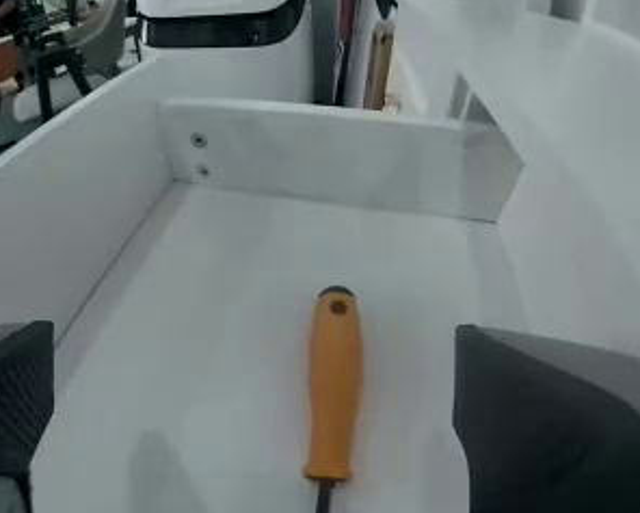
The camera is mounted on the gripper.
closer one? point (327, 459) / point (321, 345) Point (327, 459)
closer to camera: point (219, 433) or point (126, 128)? Point (219, 433)
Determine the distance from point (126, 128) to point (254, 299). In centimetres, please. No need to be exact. 15 cm
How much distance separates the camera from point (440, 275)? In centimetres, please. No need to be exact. 23 cm
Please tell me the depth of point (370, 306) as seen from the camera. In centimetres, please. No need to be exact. 21 cm
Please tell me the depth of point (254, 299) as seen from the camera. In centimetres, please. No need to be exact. 21 cm
